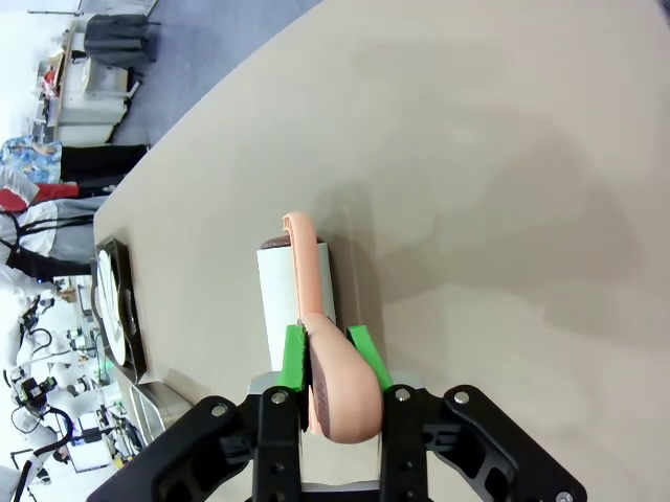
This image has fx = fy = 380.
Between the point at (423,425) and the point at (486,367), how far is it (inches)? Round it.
4 in
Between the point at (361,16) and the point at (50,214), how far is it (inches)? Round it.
58 in
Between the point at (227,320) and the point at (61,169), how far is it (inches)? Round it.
135 in
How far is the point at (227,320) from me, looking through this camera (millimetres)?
366 mm
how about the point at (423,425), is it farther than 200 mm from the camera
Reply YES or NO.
NO
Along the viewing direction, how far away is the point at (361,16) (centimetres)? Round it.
21 cm
